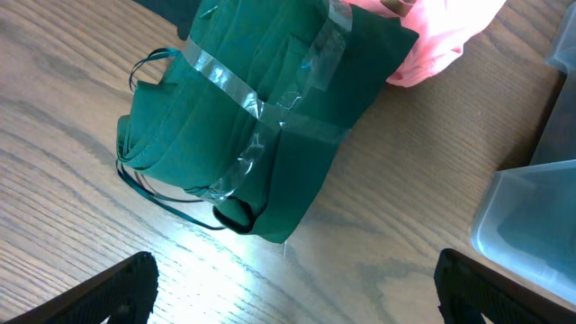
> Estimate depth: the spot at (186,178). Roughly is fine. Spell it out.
Eighteen centimetres.
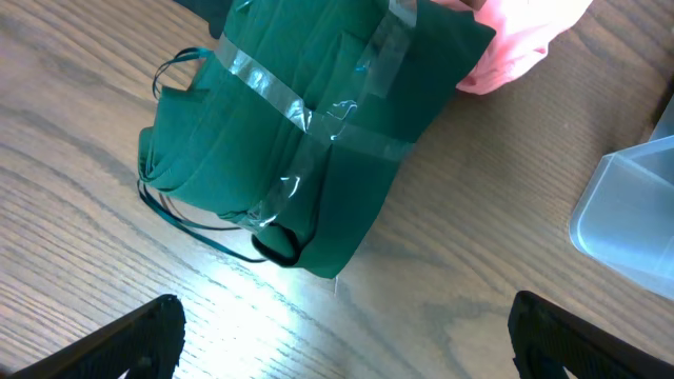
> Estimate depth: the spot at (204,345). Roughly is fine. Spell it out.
Twenty-two centimetres.
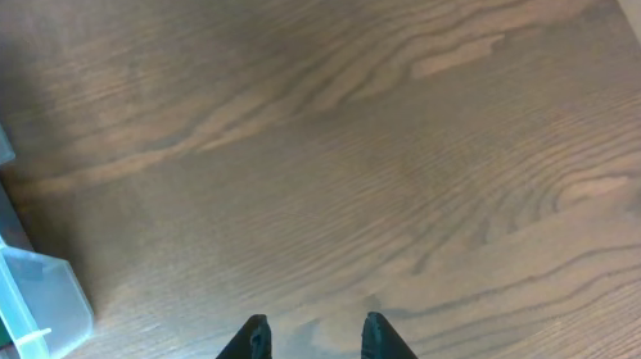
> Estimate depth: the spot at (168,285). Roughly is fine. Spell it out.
Thirty-six centimetres.
